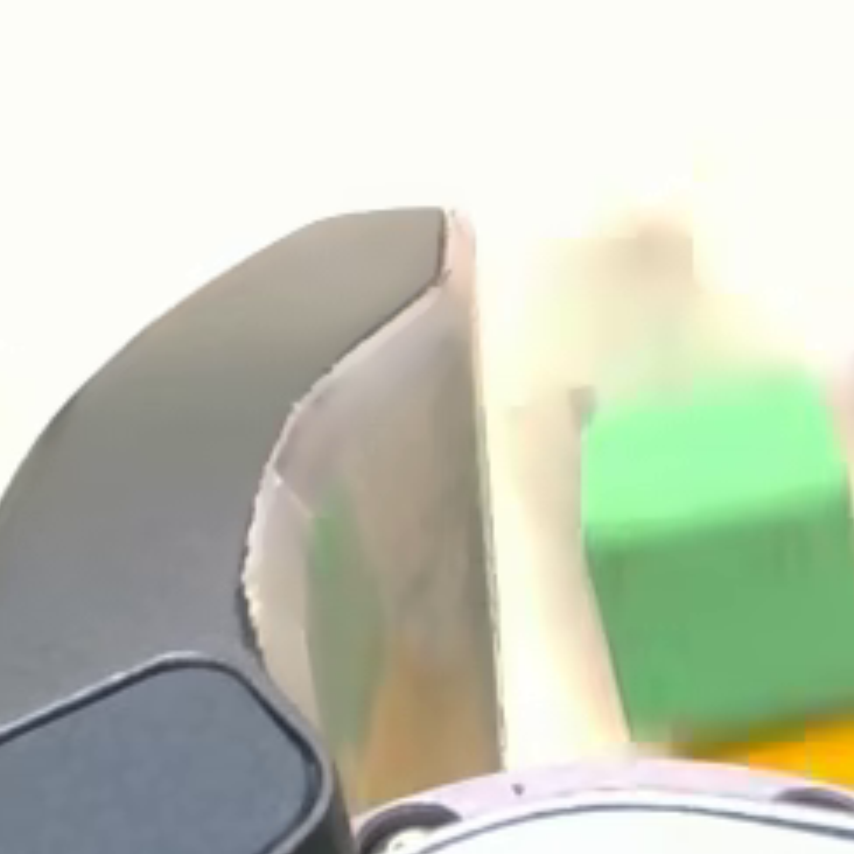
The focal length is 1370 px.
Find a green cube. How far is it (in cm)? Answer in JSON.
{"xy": [715, 488], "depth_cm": 20.2}
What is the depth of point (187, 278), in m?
0.238
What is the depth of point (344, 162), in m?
0.227
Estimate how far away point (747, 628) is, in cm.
20.8
